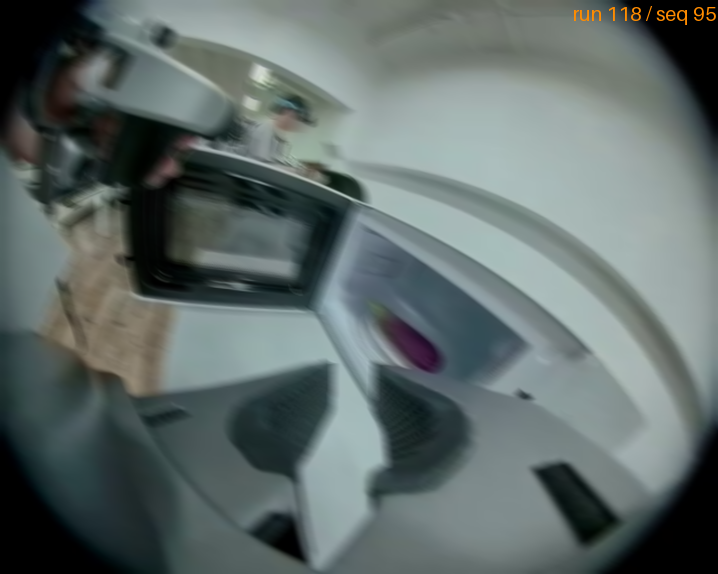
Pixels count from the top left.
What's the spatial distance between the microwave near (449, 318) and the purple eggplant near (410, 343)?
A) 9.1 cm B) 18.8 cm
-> B
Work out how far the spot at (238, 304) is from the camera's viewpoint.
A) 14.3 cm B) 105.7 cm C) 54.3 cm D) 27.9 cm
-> D
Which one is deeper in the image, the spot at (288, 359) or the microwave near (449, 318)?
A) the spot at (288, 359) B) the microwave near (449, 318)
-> B
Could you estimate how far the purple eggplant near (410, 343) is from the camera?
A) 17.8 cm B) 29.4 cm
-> B
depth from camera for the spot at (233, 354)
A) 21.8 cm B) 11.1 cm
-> A
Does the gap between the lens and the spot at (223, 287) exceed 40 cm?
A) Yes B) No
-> B
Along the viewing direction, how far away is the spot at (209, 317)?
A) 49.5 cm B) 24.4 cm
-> B
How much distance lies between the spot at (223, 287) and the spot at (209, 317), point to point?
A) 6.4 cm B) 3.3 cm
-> A
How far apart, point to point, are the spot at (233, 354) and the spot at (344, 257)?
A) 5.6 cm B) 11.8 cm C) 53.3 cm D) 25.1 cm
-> D
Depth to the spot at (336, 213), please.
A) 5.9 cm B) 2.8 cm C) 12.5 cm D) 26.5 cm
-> D
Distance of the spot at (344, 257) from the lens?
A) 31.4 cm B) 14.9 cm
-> A
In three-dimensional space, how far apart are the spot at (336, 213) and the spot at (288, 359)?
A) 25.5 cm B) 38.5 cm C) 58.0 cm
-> A
